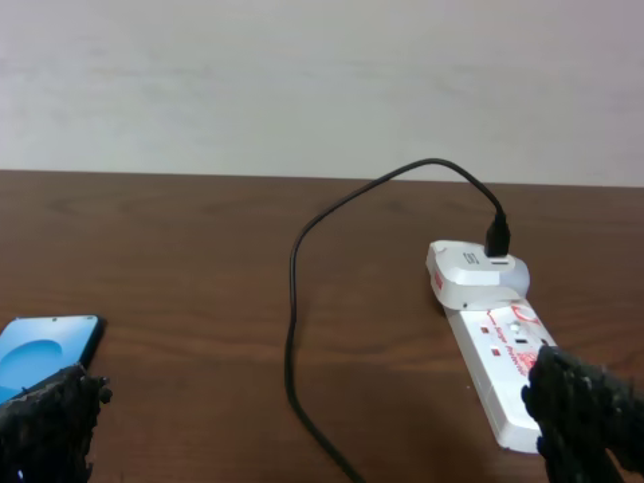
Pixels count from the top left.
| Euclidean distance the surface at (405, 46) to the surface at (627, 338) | 0.386 metres. |
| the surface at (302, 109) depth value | 0.568 metres. |
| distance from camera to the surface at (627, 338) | 0.362 metres. |
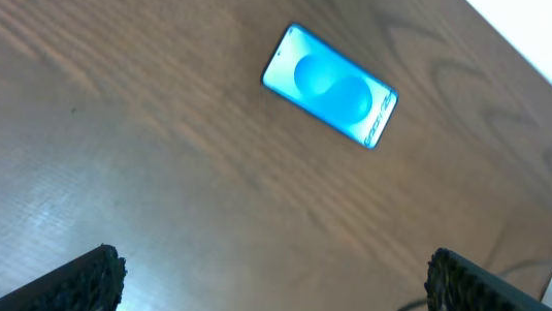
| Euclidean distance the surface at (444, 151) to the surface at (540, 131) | 0.175 metres. |
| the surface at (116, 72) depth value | 0.311 metres. |
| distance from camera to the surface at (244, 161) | 0.352 metres. |
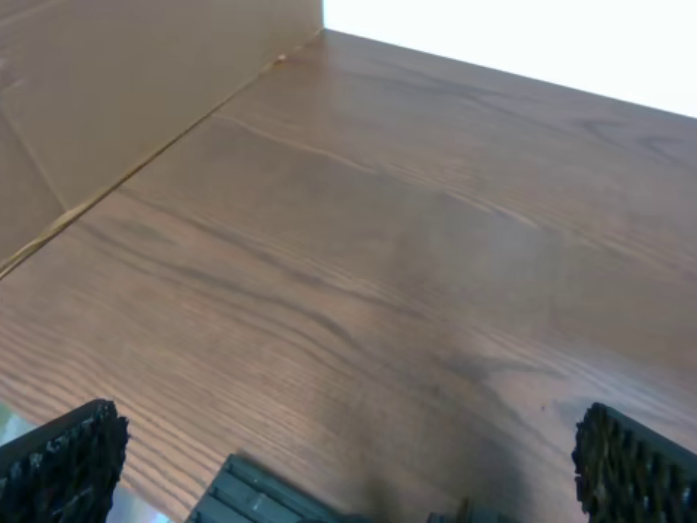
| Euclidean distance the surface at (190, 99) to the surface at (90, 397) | 0.435 metres. |
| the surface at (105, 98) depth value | 0.562 metres. |
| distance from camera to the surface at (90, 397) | 0.438 metres. |
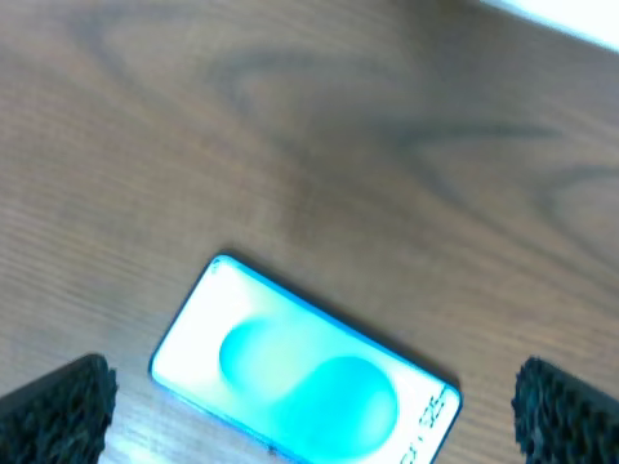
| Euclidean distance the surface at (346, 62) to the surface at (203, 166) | 0.104 metres. |
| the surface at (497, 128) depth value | 0.248 metres. |
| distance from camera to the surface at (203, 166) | 0.239 metres. |
